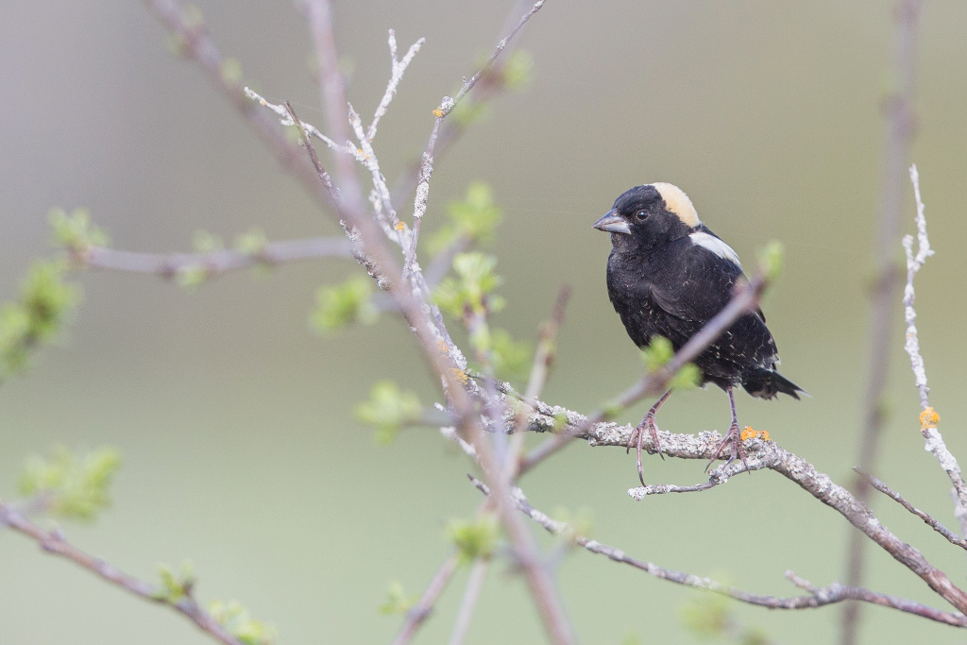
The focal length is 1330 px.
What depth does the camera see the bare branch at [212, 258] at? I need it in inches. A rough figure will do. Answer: 23 in.
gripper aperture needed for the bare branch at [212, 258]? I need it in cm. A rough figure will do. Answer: 1 cm.
